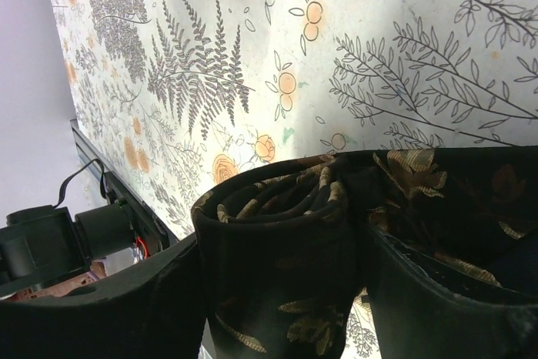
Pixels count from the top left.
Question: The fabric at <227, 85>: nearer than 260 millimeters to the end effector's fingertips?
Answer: Yes.

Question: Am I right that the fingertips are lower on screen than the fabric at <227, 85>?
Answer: Yes.

